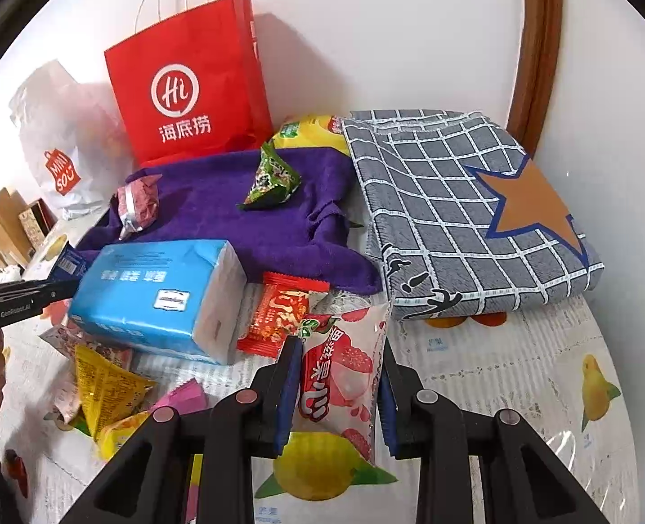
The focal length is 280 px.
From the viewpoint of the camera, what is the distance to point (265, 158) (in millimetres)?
300

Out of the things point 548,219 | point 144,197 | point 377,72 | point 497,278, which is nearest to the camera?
point 497,278

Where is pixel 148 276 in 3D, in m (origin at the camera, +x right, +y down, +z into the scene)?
(-0.131, 0.009, 0.180)

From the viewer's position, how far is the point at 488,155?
1.027 feet

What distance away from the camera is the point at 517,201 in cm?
26.5

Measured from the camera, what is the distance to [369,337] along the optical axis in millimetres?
101

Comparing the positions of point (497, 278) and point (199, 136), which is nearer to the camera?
point (497, 278)

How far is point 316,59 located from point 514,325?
45.8 centimetres

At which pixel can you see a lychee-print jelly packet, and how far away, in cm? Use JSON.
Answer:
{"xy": [342, 364], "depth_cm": 9.6}

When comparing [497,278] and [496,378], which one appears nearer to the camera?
[496,378]

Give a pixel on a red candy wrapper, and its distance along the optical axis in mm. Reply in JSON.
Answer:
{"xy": [282, 314], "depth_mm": 197}

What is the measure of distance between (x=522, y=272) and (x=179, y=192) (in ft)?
1.476

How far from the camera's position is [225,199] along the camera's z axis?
1.122 ft

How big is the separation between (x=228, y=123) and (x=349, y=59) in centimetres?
22.1

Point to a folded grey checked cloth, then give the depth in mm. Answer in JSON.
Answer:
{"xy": [457, 220], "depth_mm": 254}

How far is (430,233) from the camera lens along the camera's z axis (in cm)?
23.1

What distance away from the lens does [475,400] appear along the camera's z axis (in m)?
0.157

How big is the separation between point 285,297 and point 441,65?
0.453m

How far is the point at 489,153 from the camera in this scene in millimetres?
313

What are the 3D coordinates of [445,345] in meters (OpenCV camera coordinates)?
(0.094, 0.064, 0.191)
